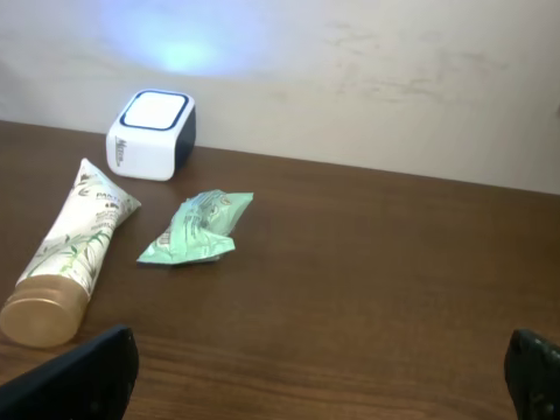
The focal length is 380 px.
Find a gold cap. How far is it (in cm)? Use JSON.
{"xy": [43, 313], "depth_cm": 26.6}
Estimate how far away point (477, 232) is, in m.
0.490
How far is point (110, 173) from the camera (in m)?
0.512
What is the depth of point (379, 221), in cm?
48.4
